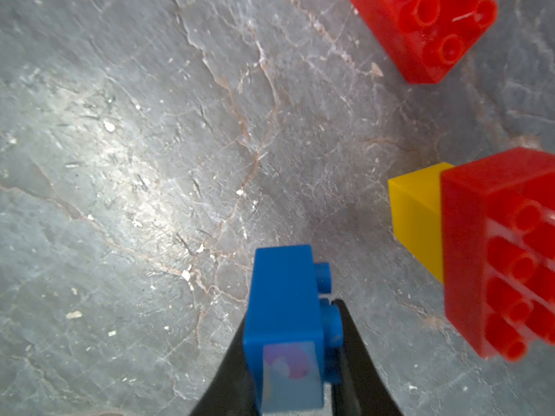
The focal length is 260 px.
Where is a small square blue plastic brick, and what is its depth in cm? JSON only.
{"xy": [294, 332], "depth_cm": 6.4}
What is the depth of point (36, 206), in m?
0.10
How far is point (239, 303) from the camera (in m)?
0.14
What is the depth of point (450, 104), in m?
0.12
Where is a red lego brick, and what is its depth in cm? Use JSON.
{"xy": [426, 7], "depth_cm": 8.9}
